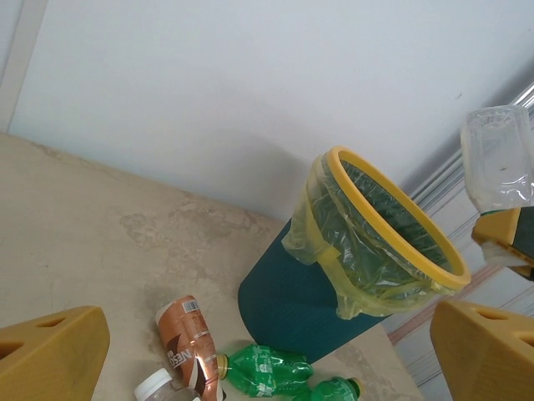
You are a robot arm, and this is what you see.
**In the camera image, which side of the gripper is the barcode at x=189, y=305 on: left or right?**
left

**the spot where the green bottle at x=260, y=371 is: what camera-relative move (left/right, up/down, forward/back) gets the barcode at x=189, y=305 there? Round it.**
right: 9 cm; down: 10 cm; forward: 3 cm

